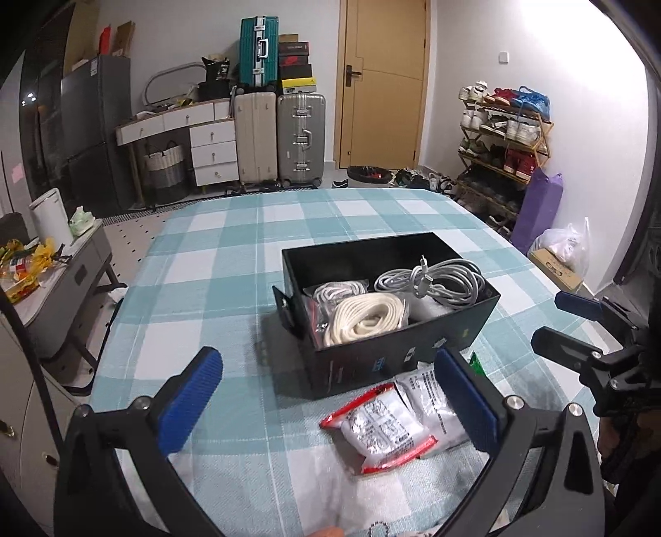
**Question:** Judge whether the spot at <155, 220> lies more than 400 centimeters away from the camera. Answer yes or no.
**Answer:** No

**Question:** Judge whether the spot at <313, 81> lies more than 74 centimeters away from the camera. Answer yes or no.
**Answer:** Yes

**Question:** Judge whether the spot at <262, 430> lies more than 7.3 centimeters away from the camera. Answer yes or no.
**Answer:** Yes

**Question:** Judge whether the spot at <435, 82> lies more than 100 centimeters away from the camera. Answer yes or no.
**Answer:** Yes

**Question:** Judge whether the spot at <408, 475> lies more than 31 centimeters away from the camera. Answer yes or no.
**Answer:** No

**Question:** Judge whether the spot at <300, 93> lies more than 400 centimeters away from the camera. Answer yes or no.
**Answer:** No

